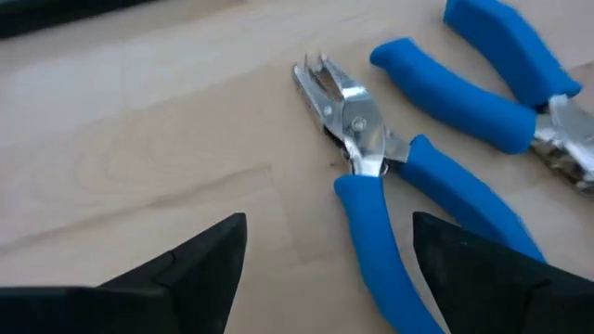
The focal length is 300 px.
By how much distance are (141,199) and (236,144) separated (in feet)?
0.16

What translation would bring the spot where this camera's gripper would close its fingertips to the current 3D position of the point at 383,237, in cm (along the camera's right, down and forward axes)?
(2.1, 0.5, 0.1)

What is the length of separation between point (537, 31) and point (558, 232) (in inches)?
4.46

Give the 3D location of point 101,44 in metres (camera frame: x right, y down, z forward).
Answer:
(-0.110, -0.070, 0.165)

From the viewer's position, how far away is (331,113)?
0.14 metres

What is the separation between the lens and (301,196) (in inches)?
5.37

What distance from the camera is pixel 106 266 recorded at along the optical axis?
0.416ft

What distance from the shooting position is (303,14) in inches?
6.72

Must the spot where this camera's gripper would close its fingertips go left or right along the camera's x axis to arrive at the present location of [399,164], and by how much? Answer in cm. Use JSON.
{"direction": "right", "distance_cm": 3.2}

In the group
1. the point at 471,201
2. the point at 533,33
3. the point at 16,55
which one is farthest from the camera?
the point at 16,55

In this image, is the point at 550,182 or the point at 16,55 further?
the point at 16,55

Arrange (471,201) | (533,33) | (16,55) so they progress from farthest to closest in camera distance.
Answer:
1. (16,55)
2. (533,33)
3. (471,201)

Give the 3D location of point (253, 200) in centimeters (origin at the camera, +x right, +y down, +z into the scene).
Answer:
(-2.1, 1.3, 13.6)

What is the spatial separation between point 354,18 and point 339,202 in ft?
0.35

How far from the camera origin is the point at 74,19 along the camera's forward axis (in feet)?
0.56

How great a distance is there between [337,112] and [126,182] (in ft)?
0.34

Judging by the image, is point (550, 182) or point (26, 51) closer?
point (550, 182)

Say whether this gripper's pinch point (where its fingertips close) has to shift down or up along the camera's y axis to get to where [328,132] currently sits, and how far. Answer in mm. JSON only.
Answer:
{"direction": "up", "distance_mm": 37}

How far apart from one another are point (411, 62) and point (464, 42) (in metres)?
0.06

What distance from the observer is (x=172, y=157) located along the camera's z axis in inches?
5.62

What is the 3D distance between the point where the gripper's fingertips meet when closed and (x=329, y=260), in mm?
26

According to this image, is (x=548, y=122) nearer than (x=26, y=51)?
Yes

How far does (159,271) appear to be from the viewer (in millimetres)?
65

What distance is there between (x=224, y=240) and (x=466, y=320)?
6.7cm

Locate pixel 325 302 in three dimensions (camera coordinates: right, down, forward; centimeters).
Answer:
(1.0, 5.4, 12.2)

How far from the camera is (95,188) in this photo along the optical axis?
138mm

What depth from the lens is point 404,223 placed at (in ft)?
0.43
